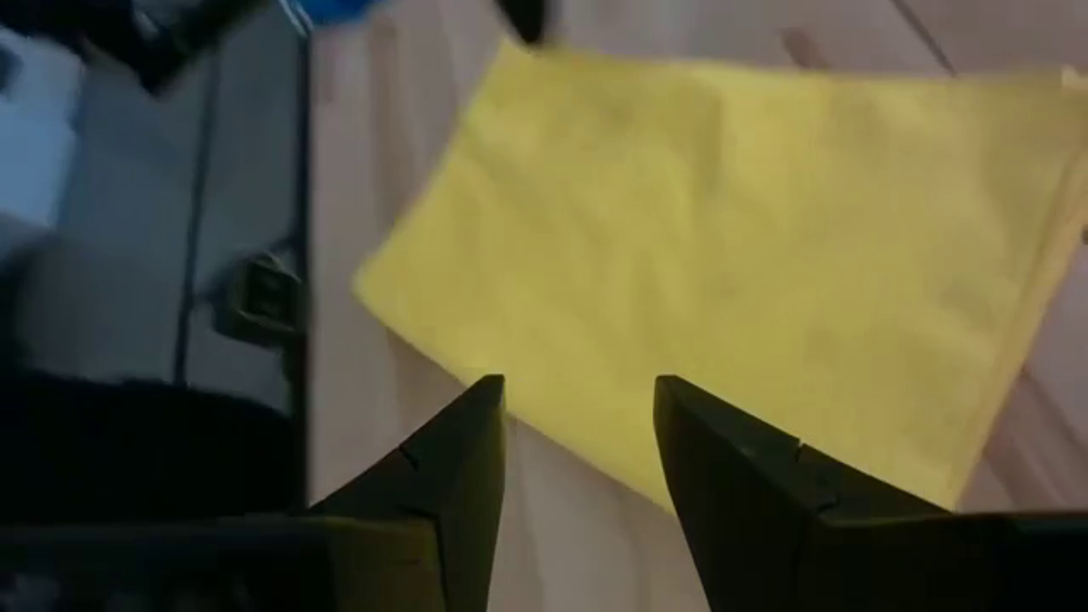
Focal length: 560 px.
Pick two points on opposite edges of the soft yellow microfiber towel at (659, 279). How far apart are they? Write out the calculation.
Actual size ≈ 33.1 cm
Opposite edges: (367, 264), (1046, 300)
Size in pixels = √((1046 - 367)² + (300 - 264)²) = 680 px
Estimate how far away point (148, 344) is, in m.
2.198
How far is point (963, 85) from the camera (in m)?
0.213
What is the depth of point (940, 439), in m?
0.181
